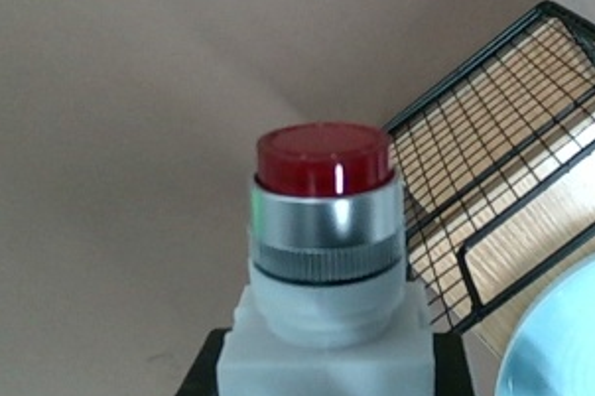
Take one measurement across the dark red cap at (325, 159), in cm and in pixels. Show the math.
Real size ~ 2.3 cm
Edge pixels: (259, 159), (389, 159)
Size in the image = 389 - 259 = 130 px
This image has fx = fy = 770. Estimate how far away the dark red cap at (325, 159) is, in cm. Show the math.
Distance from the camera = focal length * real size / size in the image = 770 * 2.3 / 130 = 13.6 cm
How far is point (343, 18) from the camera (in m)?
0.514
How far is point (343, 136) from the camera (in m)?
0.141
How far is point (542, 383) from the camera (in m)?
0.423
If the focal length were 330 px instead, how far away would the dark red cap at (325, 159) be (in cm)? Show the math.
Distance from the camera = focal length * real size / size in the image = 330 * 2.3 / 130 = 5.8 cm
